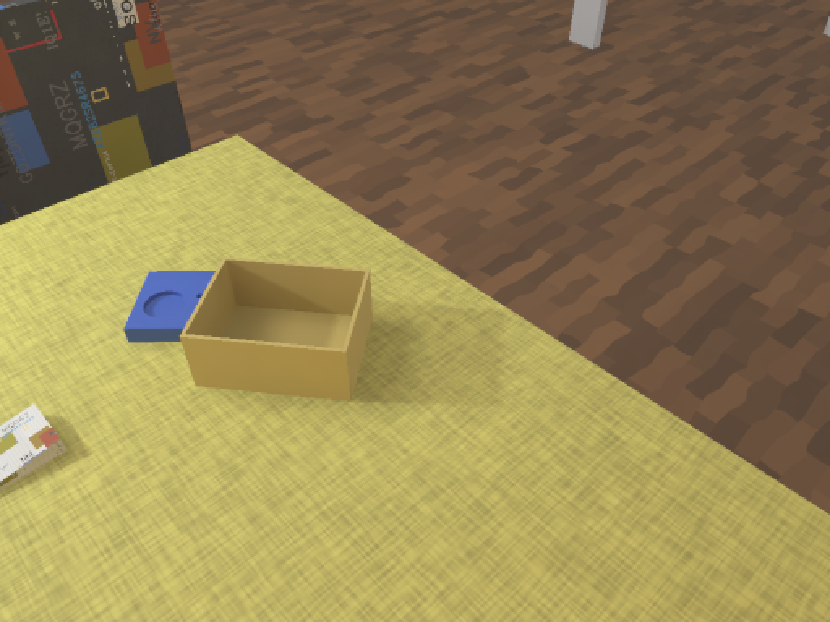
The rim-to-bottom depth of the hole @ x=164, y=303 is 0.005 metres.
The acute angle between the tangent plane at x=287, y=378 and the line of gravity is 0°.
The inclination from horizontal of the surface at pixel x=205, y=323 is 90°.
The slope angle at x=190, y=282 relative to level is 0°.
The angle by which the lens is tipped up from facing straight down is 48°.
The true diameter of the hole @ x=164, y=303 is 0.034 metres.
